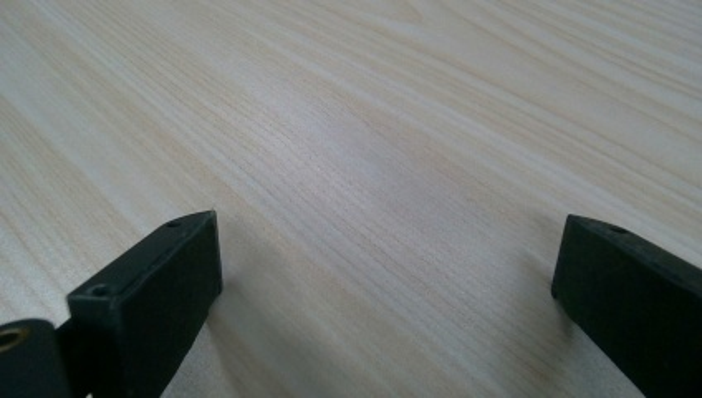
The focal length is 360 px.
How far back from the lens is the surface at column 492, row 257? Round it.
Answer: 4in
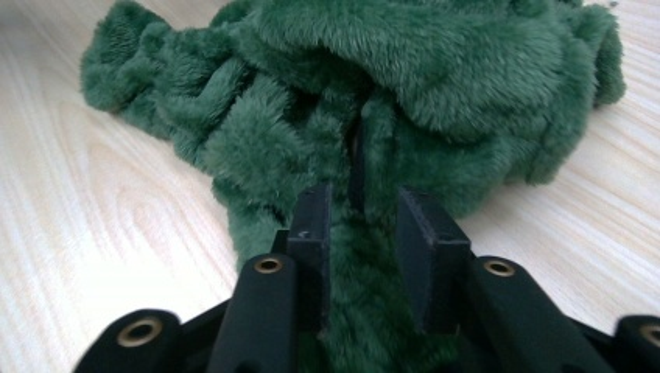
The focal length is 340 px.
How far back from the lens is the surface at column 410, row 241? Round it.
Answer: 3in
